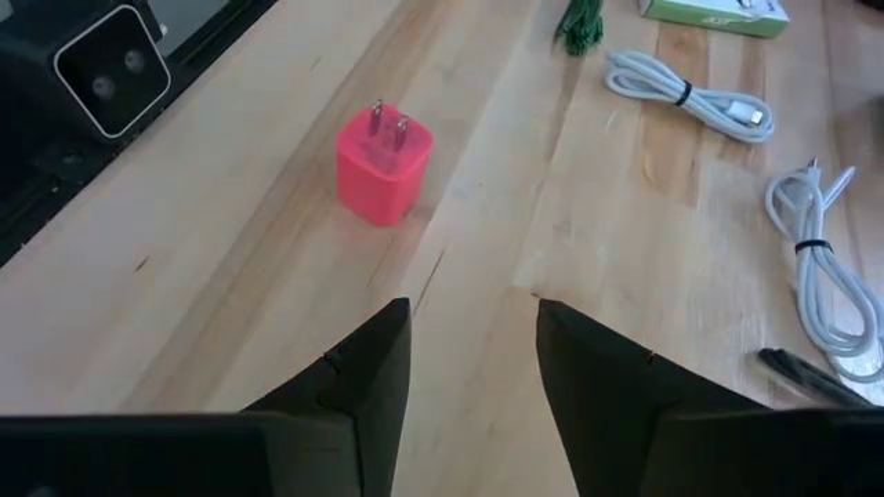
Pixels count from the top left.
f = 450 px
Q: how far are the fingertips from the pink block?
approx. 9.1 cm
